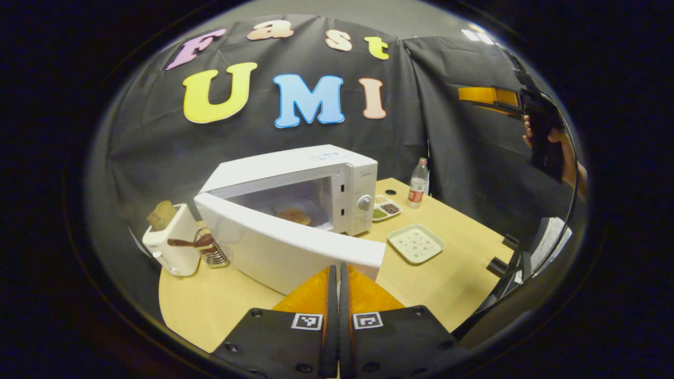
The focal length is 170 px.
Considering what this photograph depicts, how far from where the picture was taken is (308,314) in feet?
0.207

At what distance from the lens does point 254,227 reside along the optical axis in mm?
170

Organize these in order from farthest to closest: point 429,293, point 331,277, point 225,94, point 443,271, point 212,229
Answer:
1. point 225,94
2. point 443,271
3. point 429,293
4. point 212,229
5. point 331,277

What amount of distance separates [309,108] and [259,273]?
754mm

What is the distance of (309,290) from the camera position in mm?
96

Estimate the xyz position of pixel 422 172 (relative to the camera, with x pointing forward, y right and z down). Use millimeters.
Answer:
(571, 323, -87)

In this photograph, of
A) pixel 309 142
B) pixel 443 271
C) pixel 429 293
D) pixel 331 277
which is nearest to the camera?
pixel 331 277

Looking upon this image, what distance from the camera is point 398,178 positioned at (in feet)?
3.545

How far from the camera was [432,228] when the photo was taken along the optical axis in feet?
1.699

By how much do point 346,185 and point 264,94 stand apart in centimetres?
59.0

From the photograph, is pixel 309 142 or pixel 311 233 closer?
pixel 311 233

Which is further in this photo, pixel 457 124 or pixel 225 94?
pixel 457 124

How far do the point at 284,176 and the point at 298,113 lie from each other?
0.513 m

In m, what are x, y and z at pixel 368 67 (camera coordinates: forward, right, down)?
(0.722, 0.189, -0.848)

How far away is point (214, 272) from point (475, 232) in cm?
90.4

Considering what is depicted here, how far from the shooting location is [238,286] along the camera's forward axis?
0.326m

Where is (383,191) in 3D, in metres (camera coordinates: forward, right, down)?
(0.792, 0.227, -0.008)

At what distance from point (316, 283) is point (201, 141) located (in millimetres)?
727

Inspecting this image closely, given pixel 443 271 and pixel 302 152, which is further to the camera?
pixel 302 152

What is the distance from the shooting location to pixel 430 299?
275 mm

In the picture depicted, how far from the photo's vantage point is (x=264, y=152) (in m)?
0.676

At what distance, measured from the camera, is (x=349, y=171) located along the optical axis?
400mm

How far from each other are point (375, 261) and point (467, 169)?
1.155 metres
